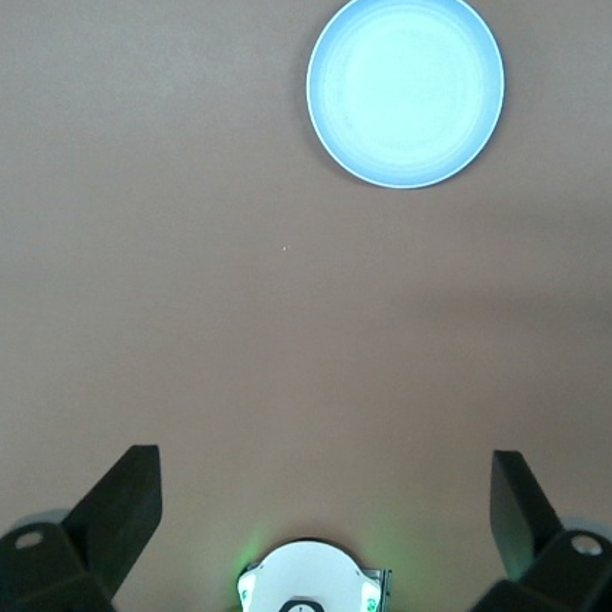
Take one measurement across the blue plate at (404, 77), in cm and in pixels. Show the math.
Physical size ≈ 19.8 cm
Edges: (307, 85), (504, 85)
Apparent size = 504 - 307 = 197 px
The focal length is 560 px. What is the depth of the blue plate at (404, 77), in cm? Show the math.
Depth = focal length · physical size / apparent size = 560 · 19.8 / 197 = 56.3 cm
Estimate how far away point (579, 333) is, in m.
0.651
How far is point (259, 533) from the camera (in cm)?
73.2
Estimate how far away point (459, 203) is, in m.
0.615
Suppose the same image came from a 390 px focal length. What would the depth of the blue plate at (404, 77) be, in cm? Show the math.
Depth = focal length · physical size / apparent size = 390 · 19.8 / 197 = 39.2 cm
